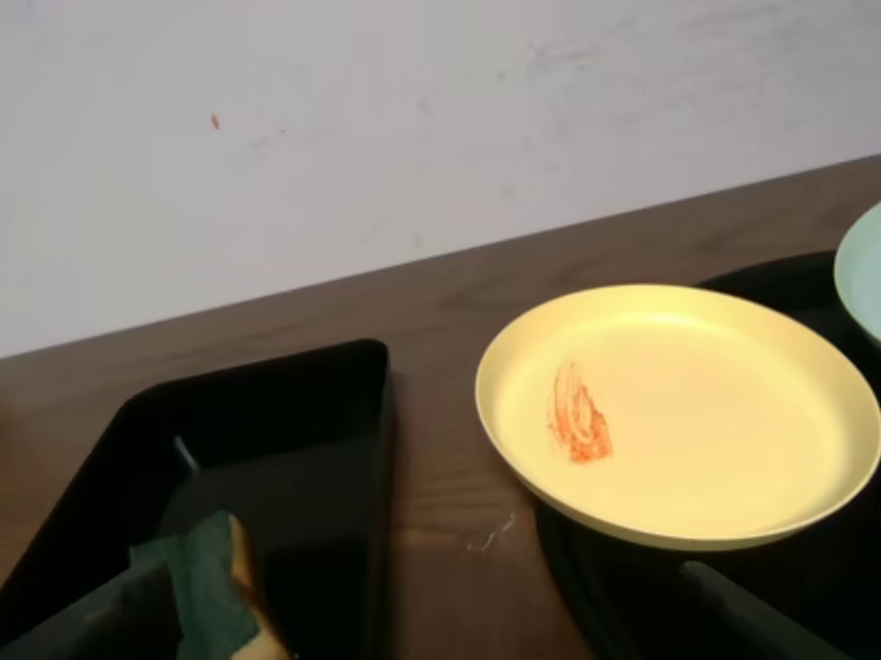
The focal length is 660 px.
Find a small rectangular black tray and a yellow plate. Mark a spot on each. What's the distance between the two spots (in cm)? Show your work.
Small rectangular black tray: at (256, 442), depth ≈ 44.7 cm
Yellow plate: at (683, 418), depth ≈ 33.2 cm
Offset across the image ≈ 24.6 cm
Depth offset = 44.7 - 33.2 = 11.5 cm
Total distance = √(offset across the image² + depth offset²) = √(24.6² + 11.5²) = 27.2 cm
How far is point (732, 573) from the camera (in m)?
0.27
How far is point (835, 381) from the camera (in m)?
0.32
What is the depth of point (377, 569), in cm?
28.0
